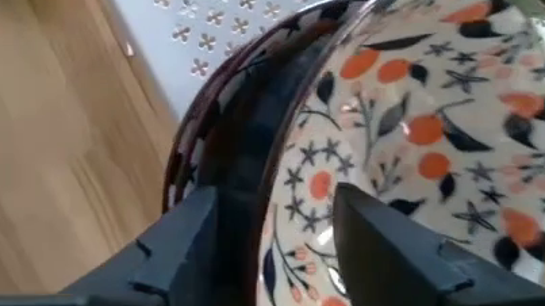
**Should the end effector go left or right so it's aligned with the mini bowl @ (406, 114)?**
From what I can see, right.

